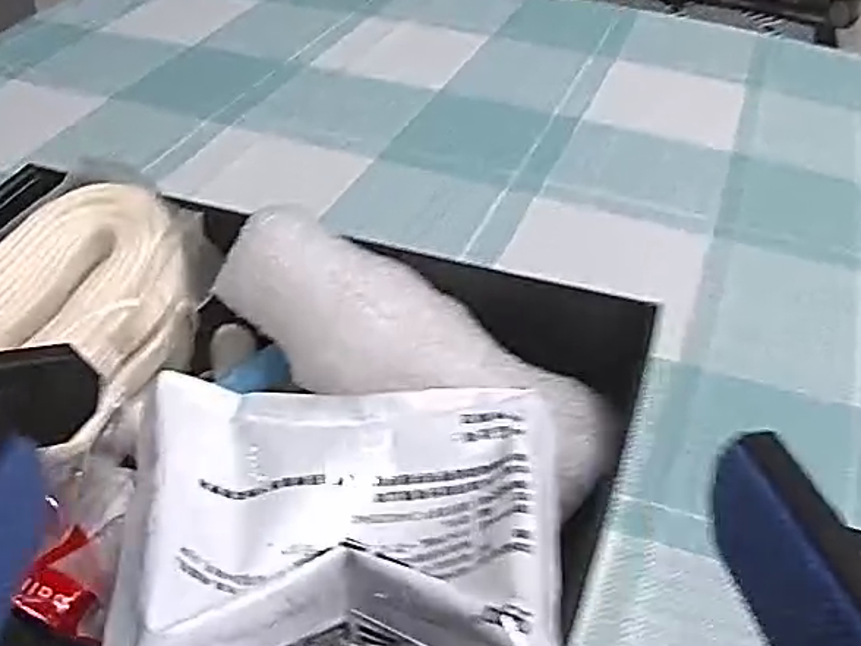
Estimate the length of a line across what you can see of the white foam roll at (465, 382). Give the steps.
Real size ≈ 8.9 cm
Endpoints: (225, 260), (613, 457)
Size in the image = √((613 − 225)² + (457 − 260)²) = 435 px
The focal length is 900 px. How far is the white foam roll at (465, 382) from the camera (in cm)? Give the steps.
Distance from the camera = focal length × real size / size in the image = 900 × 8.9 / 435 = 18.4 cm
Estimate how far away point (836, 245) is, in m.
0.329
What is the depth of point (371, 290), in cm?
17.7
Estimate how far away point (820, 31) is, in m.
1.640
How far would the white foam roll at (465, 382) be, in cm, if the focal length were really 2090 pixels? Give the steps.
Distance from the camera = focal length × real size / size in the image = 2090 × 8.9 / 435 = 42.8 cm
